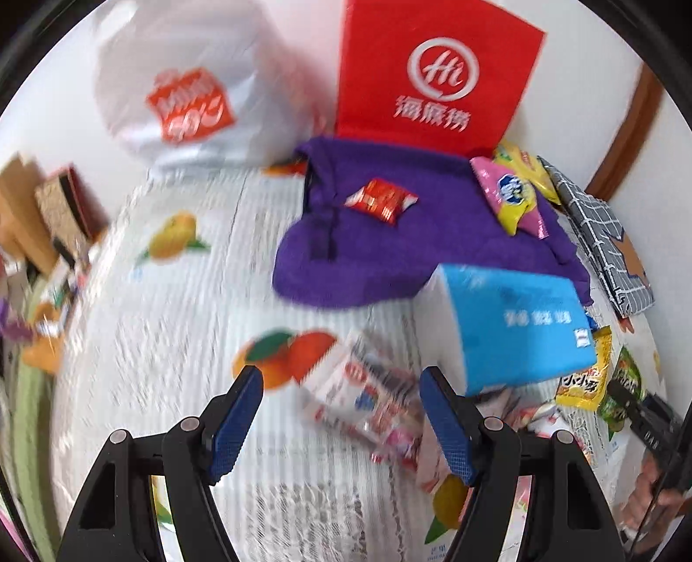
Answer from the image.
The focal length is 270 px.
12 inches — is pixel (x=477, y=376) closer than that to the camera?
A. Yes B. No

A

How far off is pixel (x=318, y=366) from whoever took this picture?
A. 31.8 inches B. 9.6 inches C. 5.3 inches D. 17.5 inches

C

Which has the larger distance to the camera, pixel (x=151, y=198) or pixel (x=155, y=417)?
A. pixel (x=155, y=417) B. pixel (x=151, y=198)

B

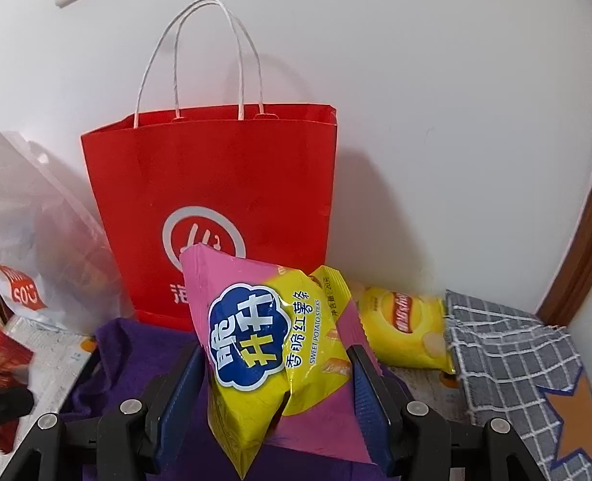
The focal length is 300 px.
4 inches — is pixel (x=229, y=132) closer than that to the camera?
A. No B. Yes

A

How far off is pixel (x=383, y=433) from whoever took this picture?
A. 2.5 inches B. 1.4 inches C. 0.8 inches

A

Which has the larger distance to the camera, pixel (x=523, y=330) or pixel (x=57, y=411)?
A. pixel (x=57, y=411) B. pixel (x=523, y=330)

B

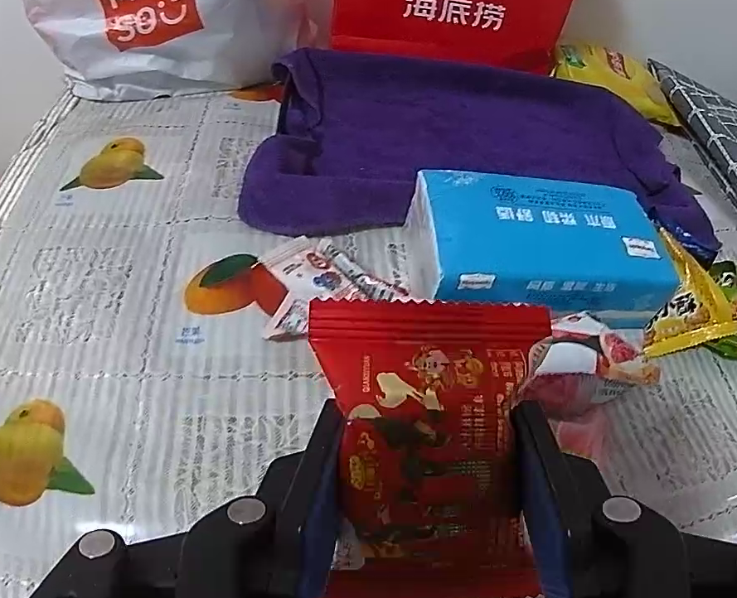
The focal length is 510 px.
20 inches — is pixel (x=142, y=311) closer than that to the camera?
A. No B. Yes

B

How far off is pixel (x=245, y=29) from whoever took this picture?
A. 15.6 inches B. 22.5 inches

A

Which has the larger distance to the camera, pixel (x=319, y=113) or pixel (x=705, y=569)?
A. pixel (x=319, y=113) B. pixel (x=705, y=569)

A

